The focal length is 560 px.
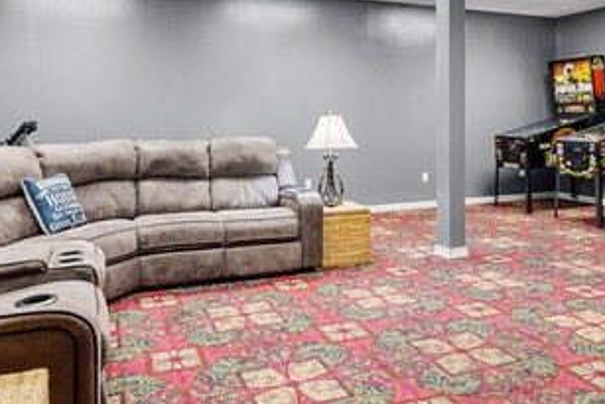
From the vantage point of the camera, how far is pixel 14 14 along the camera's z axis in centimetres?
534

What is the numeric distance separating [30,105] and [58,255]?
3.28 m

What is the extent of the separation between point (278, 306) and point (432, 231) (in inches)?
106

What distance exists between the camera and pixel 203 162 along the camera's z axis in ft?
15.6

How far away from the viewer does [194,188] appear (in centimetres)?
470

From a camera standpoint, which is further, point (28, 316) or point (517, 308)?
point (517, 308)

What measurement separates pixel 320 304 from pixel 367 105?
3742mm

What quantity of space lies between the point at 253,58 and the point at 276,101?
1.89ft

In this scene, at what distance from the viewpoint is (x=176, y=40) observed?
19.4ft

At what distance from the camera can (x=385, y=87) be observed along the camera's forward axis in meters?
6.97

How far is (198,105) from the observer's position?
20.1ft

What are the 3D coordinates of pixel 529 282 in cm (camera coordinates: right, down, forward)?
(164, 56, 408)

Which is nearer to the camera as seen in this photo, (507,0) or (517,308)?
(517,308)

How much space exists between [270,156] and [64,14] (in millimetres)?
2661

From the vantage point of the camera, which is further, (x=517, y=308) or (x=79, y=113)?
(x=79, y=113)

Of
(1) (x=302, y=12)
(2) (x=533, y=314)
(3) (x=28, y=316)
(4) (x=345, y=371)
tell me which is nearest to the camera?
(3) (x=28, y=316)

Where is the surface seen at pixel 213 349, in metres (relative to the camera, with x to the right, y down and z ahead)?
(-0.46, 0.75, 3.07)

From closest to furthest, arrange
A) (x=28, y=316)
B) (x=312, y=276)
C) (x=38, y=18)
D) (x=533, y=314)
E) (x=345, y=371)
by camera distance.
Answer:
(x=28, y=316), (x=345, y=371), (x=533, y=314), (x=312, y=276), (x=38, y=18)

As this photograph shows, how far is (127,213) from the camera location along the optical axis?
447 centimetres

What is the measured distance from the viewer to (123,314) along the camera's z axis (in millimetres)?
3640

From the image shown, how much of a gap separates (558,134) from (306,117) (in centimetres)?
314

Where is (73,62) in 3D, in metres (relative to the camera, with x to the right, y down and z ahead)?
(-2.33, -1.44, 5.61)

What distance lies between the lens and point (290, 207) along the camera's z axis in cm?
462
